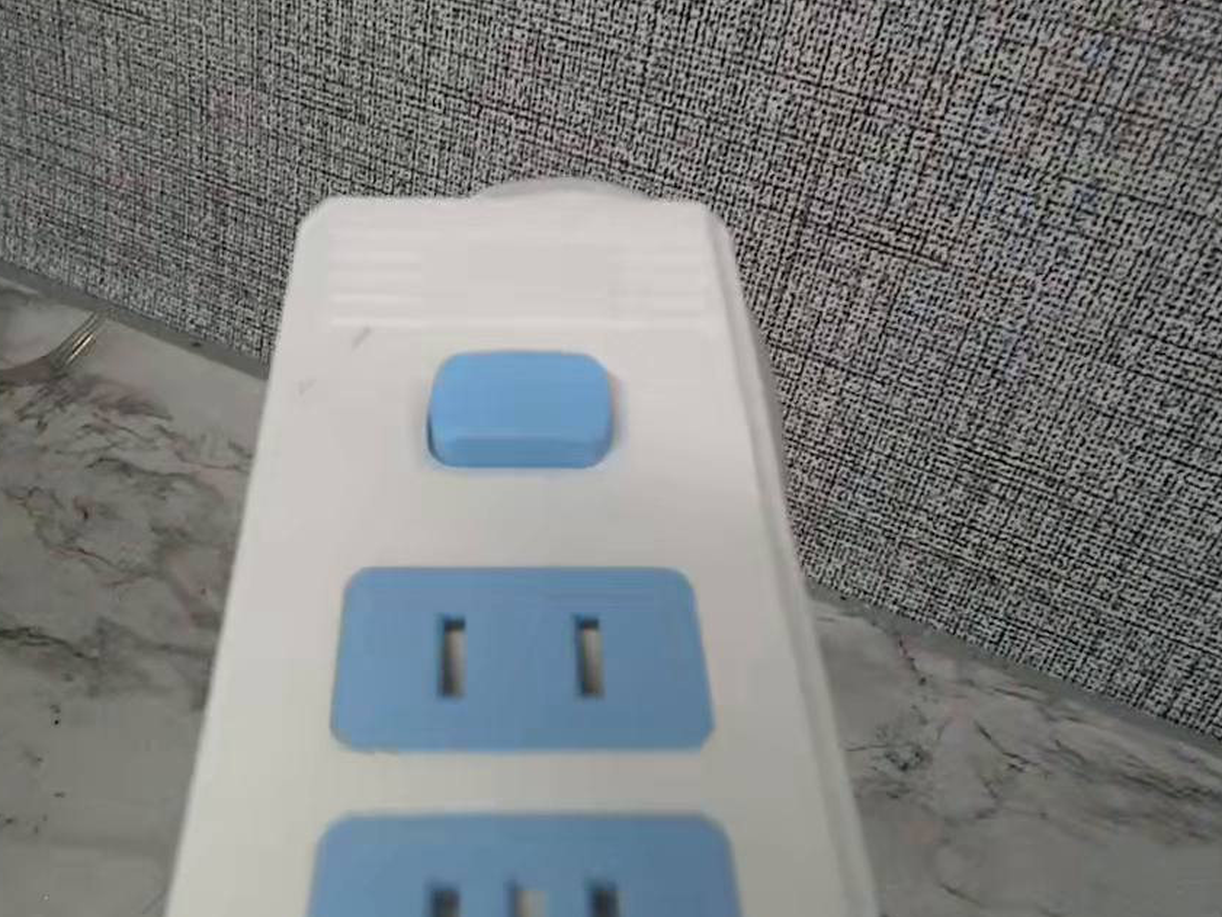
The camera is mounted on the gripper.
> How long do you think the blue button @ (522, 409) is? (in millimeters) Digits only.
19
> Depth reading at the power strip @ (522, 737)? (in millimeters) Digits only.
79
